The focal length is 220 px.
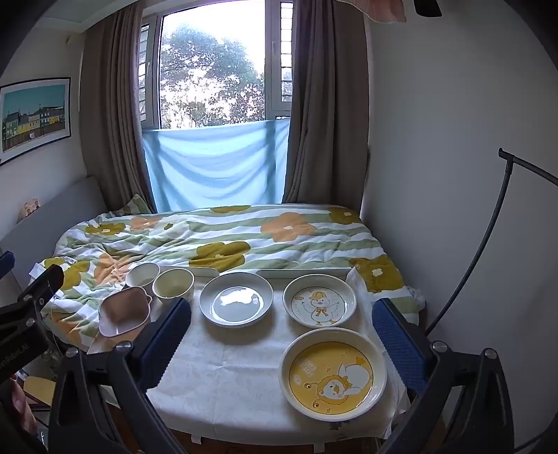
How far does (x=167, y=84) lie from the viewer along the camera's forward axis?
1.322m

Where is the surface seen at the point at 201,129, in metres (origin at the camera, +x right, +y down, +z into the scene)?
(-0.563, -0.722, 1.406)

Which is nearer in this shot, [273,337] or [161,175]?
[273,337]

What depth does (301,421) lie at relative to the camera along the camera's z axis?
23.2cm

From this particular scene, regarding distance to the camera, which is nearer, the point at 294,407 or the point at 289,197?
the point at 294,407

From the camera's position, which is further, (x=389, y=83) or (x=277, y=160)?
(x=277, y=160)

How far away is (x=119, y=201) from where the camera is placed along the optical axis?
1386 mm

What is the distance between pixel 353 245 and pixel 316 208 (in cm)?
38.8

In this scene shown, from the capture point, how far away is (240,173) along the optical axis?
1.543 m

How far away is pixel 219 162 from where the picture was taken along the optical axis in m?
1.495

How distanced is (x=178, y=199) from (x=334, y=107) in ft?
4.375

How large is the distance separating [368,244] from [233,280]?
713mm

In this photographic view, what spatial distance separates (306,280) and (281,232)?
580mm

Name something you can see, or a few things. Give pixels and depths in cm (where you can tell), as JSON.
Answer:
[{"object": "plain white plate", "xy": [236, 299], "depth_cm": 48.1}, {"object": "white duck plate", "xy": [318, 300], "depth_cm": 47.8}, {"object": "yellow duck plate", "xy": [332, 374], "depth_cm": 30.3}, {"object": "desk", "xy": [223, 378], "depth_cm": 30.4}, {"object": "black curved stand", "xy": [486, 236]}, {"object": "bed", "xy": [223, 241], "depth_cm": 102.3}]

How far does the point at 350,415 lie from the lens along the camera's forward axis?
22.1 cm

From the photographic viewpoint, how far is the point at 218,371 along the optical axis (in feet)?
1.034

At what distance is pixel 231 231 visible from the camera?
109.8cm

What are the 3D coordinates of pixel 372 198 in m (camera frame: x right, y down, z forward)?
(0.619, -0.196, 1.339)
